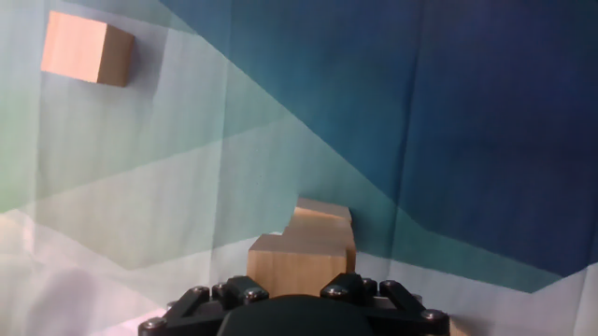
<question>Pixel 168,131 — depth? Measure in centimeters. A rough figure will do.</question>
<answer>48 cm.</answer>
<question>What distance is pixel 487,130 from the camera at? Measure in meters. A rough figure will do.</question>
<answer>0.47 m.</answer>
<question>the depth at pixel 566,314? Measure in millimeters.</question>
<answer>480 mm.</answer>
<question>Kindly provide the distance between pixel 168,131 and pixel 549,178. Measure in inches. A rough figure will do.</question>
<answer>17 in.</answer>
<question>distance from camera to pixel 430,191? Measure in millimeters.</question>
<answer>476 mm.</answer>
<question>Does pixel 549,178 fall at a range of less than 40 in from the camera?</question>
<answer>Yes.</answer>
